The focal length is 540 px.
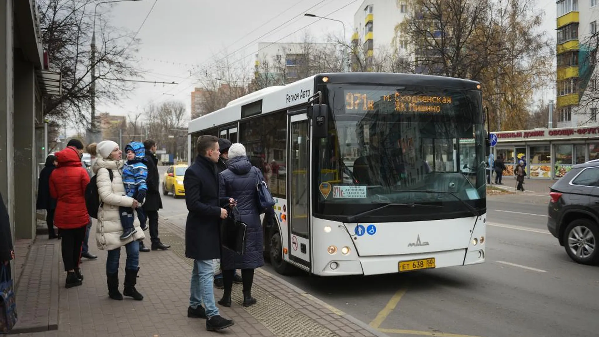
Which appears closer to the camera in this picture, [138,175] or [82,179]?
[138,175]

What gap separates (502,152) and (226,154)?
125 feet

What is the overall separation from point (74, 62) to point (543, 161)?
3151 centimetres

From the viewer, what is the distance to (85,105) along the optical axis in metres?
20.8

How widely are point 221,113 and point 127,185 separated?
5.82 m

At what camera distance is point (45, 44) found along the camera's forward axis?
1630 cm

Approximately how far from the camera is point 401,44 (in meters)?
35.2

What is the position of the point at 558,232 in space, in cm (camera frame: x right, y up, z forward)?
(455, -113, 945)

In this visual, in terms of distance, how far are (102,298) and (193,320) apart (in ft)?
4.91

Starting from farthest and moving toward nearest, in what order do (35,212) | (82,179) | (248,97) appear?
(35,212) > (248,97) > (82,179)

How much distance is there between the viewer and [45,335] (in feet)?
16.3

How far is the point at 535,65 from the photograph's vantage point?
3616cm

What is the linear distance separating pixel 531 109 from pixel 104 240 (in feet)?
152

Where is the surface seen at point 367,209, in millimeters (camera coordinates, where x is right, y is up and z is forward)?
(853, -509, 6730)

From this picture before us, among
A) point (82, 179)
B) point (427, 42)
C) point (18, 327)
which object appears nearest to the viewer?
point (18, 327)

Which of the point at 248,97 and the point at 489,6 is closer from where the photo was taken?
the point at 248,97

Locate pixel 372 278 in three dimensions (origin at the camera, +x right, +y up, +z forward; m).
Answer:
(1.11, -1.67, 8.17)

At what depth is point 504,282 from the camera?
7742 millimetres

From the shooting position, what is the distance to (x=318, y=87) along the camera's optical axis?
692 cm

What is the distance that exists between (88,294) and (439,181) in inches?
184

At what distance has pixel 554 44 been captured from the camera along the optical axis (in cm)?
3117

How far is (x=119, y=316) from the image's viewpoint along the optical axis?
5.57m

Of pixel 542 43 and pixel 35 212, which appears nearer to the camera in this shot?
pixel 35 212
